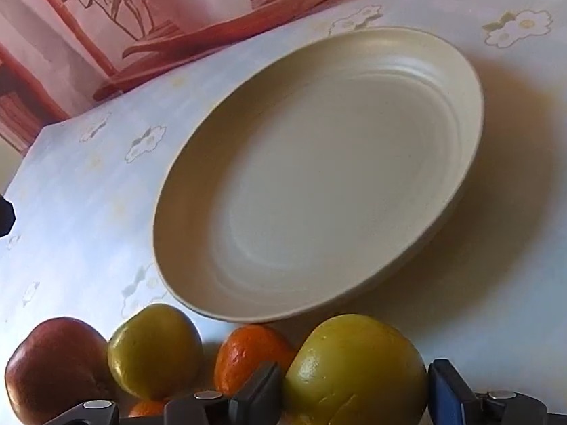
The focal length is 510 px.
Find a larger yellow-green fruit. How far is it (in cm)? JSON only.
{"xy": [353, 388], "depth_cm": 11.9}
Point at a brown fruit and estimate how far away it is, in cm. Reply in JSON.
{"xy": [57, 369], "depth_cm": 22.2}
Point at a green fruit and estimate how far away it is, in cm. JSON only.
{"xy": [154, 354], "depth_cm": 21.4}
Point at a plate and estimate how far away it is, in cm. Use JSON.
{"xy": [339, 158], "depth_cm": 27.6}
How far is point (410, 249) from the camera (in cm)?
19.6
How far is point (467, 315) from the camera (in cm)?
20.0
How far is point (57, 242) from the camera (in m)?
0.387
